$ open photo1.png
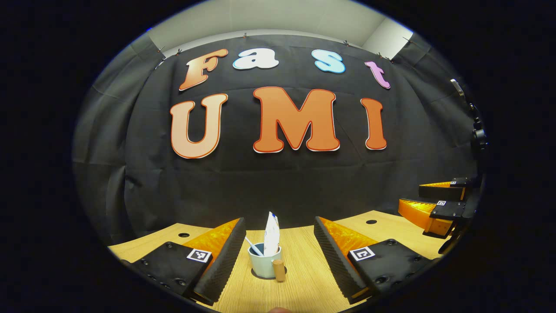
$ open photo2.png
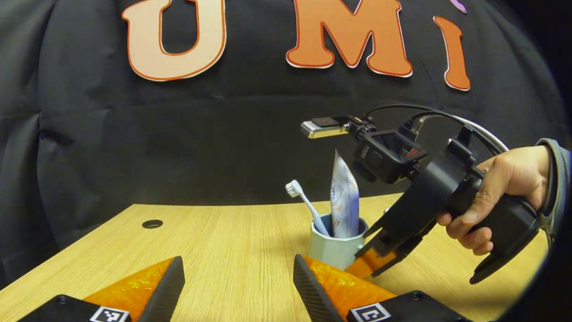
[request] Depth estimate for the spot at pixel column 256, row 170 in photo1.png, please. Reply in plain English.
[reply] The camera sees the spot at pixel column 256, row 170 in photo1.png at a depth of 56.6 centimetres.
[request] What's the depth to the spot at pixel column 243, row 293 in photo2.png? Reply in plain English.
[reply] Looking through the camera, the spot at pixel column 243, row 293 in photo2.png is about 28.4 centimetres away.
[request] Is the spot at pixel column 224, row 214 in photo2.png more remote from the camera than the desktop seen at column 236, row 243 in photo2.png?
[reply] Yes
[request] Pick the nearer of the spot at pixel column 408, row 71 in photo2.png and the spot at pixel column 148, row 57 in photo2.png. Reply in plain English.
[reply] Between the spot at pixel column 408, row 71 in photo2.png and the spot at pixel column 148, row 57 in photo2.png, the one that comes first in depth is the spot at pixel column 148, row 57 in photo2.png.
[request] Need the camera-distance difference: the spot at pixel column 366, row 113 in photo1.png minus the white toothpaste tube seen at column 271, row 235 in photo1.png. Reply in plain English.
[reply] Relative to the camera, the spot at pixel column 366, row 113 in photo1.png is deeper than the white toothpaste tube seen at column 271, row 235 in photo1.png by 31.1 centimetres.
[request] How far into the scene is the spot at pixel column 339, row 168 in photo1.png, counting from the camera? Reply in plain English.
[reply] The picture puts the spot at pixel column 339, row 168 in photo1.png at a depth of 60.5 centimetres.
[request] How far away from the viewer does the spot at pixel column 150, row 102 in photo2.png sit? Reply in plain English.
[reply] In camera coordinates, the spot at pixel column 150, row 102 in photo2.png has a depth of 48.4 centimetres.
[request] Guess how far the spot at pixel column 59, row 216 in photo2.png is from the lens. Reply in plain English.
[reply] The estimated depth of the spot at pixel column 59, row 216 in photo2.png from the camera is 38.9 centimetres.
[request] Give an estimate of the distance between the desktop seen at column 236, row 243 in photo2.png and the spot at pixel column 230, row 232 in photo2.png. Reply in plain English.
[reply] Measured in 3D, the distance from the desktop seen at column 236, row 243 in photo2.png to the spot at pixel column 230, row 232 in photo2.png is 5.4 centimetres.
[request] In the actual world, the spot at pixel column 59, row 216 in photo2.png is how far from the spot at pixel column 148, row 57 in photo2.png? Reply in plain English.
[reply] The estimated distance from the spot at pixel column 148, row 57 in photo2.png to the spot at pixel column 59, row 216 in photo2.png is 61.5 centimetres.
